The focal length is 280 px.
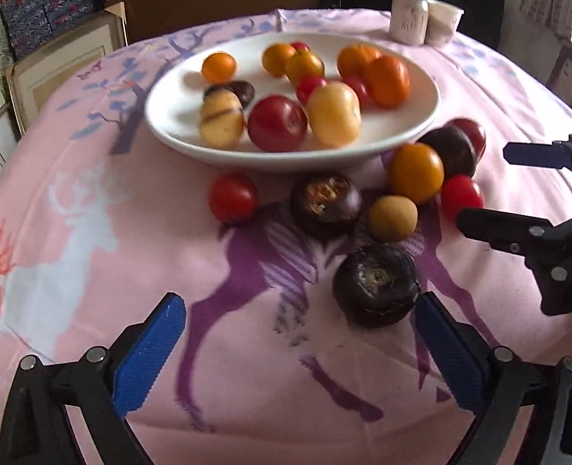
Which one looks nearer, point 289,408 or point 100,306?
point 289,408

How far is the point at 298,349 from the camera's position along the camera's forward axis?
0.401 ft

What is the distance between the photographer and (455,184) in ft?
0.484

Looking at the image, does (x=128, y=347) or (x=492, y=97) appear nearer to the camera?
(x=128, y=347)

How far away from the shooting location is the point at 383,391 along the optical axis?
0.107 meters

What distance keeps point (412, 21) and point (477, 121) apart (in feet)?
0.792

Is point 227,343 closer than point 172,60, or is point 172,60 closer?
point 227,343

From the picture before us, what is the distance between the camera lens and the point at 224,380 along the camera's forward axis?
0.375 ft

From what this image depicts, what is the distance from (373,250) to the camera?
0.130m

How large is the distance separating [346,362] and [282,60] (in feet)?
0.854

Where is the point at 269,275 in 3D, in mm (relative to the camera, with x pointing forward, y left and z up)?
(145, 9, -23)

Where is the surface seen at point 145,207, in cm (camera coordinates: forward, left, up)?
(17.5, 9.7, 1.6)

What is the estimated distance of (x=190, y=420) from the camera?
0.102 m

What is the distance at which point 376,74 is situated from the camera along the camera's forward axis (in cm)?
19.2

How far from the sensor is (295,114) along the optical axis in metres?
0.162

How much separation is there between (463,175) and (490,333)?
0.097m

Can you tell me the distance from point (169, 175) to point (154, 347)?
0.461 feet

